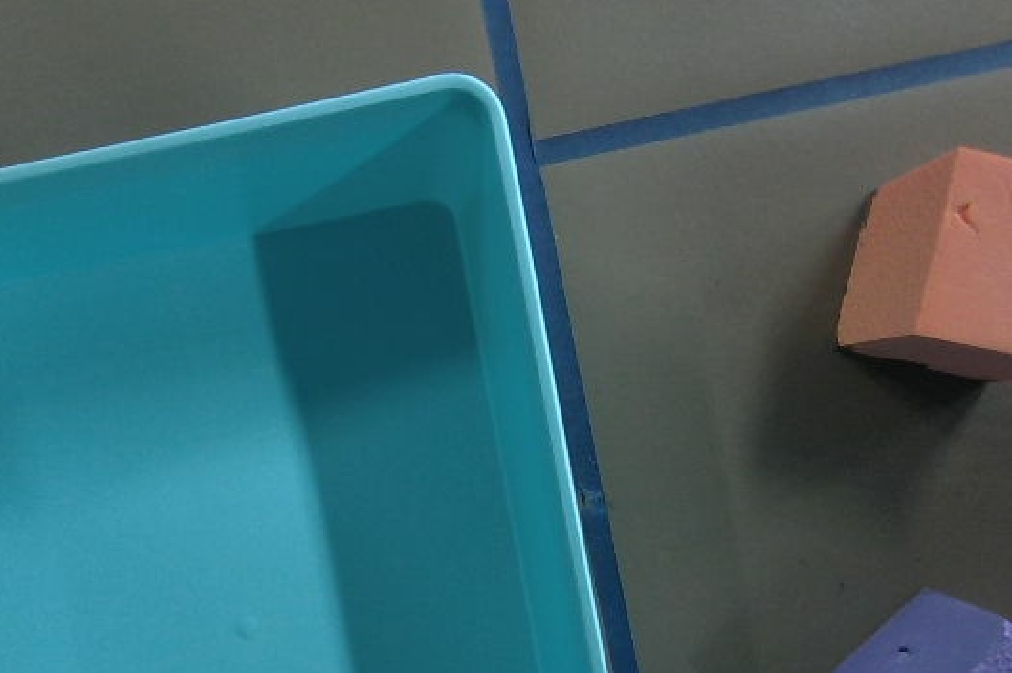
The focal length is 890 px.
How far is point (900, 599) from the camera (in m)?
0.34
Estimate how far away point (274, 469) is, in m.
0.34
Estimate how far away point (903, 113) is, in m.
0.33
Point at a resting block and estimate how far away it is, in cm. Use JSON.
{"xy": [928, 291], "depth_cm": 28.0}
